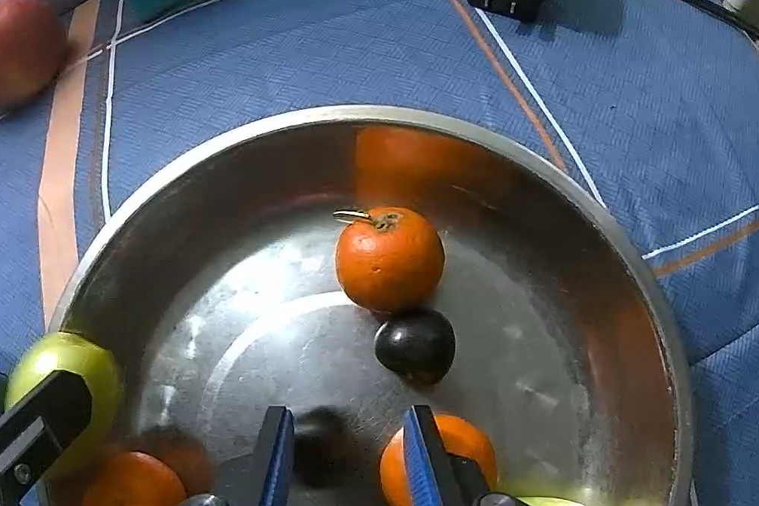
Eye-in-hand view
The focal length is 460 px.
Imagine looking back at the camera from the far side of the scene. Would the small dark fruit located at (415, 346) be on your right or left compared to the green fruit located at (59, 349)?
left
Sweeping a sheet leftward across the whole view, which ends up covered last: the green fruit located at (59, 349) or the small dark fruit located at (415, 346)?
the green fruit
